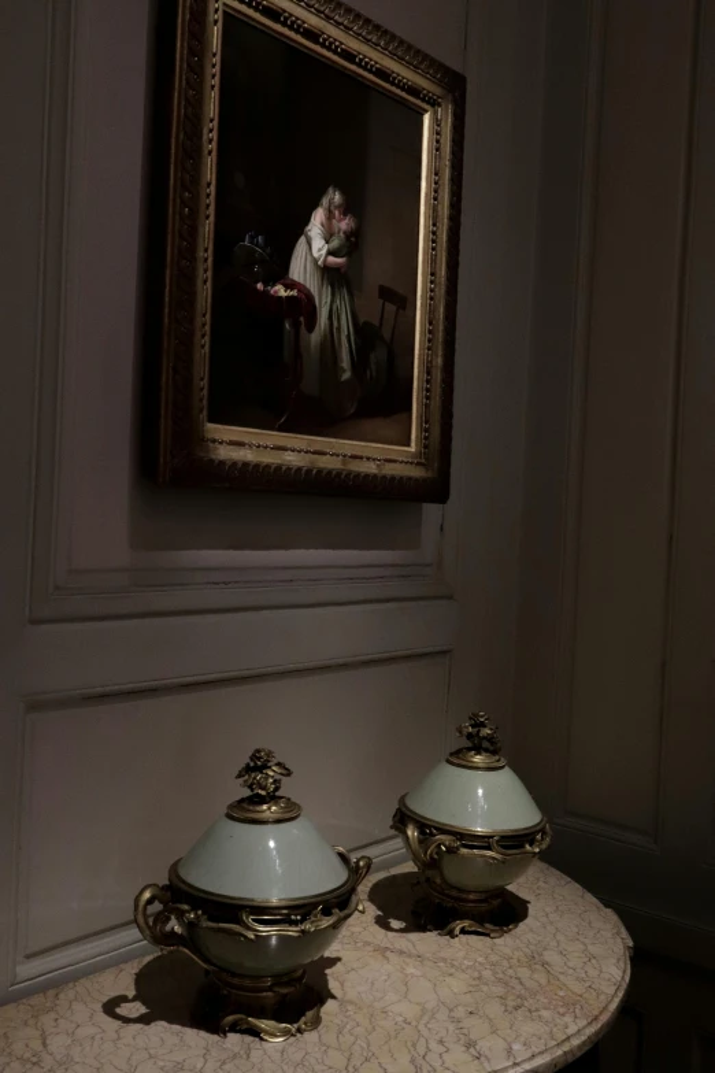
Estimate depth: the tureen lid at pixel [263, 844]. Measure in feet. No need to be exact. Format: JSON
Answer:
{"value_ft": 6}
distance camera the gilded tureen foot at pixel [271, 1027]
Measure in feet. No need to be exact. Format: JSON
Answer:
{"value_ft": 6}
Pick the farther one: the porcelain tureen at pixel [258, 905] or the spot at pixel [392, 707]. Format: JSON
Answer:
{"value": "spot at pixel [392, 707]"}
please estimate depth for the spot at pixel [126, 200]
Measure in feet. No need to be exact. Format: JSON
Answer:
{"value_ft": 6}
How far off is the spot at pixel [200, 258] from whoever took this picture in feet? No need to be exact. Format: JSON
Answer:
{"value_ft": 6}
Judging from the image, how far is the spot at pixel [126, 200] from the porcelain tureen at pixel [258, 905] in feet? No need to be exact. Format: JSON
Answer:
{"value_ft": 3}
